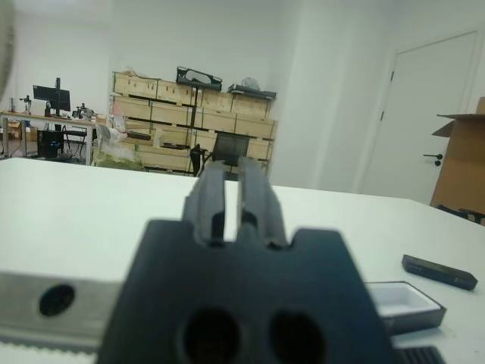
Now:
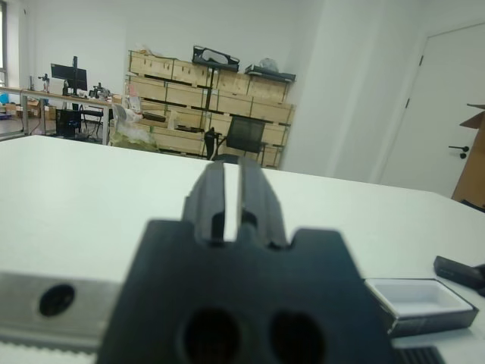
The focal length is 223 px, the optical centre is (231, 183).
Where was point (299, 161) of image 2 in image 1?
[284, 174]
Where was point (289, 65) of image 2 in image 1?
[270, 84]
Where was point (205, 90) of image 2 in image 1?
[190, 108]
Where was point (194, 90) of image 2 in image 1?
[179, 109]
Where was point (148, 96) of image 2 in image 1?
[132, 115]
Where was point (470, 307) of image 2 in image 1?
[438, 306]
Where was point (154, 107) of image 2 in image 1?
[139, 126]
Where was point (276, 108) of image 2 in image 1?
[260, 123]
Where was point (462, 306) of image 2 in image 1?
[431, 306]
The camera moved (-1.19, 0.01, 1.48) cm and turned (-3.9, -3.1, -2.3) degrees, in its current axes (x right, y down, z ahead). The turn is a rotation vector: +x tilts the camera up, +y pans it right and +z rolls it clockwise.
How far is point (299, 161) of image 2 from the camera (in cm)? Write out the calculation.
In image 1: (284, 174)
Lens distortion: small
With the camera's turn undone = (284, 174) rotated by (3.9, 3.1, 2.3) degrees = (298, 161)
Parallax in x = 298 - 299 = -1 px, too small to triangulate
Estimated depth ≈ 320.5 cm
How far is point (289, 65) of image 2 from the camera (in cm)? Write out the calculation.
In image 1: (270, 84)
Lens distortion: small
With the camera's turn undone = (270, 84) rotated by (3.9, 3.1, 2.3) degrees = (289, 66)
Parallax in y = 66 - 65 = 1 px, too small to triangulate
Estimated depth ≈ 334.1 cm
